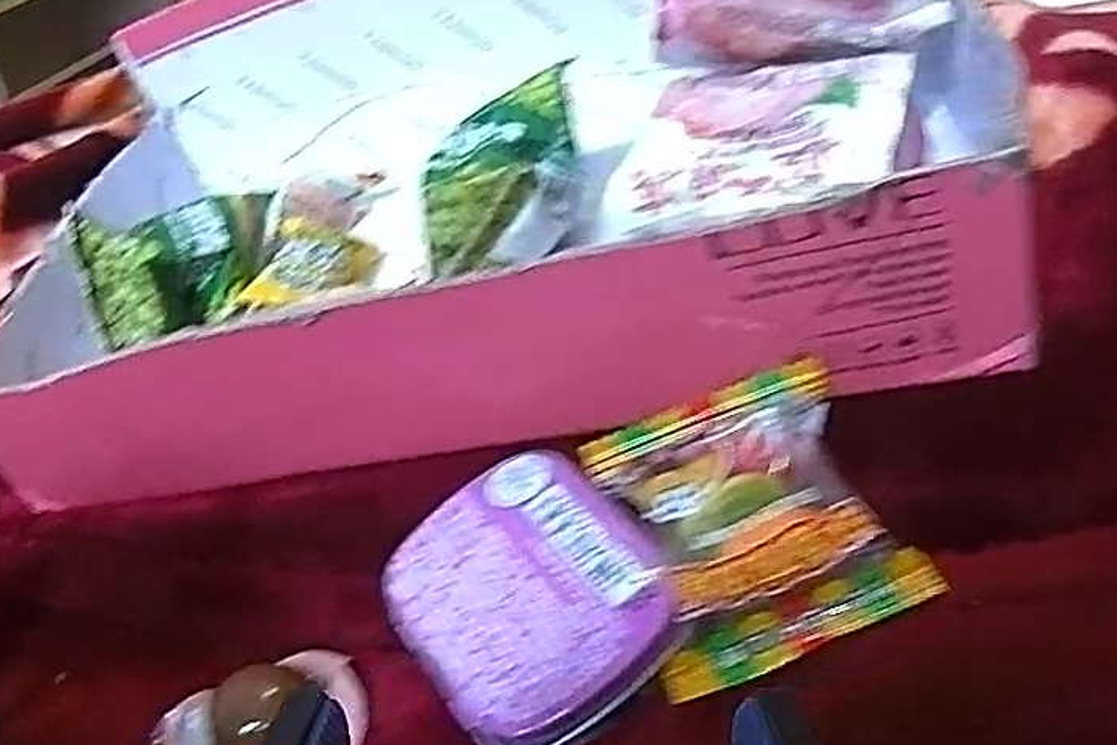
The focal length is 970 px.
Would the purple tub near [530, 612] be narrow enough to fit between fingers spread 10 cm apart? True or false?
True
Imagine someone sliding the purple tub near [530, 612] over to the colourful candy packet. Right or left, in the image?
Right
